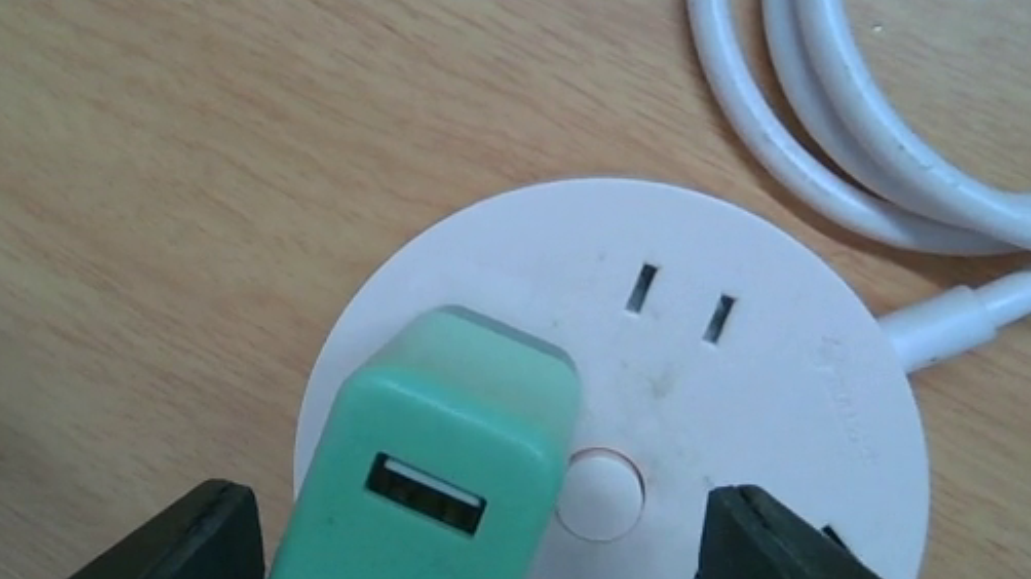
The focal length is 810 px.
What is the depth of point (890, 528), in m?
0.122
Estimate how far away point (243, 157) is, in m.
0.159
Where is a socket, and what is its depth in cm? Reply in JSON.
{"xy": [732, 372], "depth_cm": 12.3}
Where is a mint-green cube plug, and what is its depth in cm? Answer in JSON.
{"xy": [411, 545], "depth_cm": 8.3}
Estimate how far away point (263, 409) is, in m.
0.163
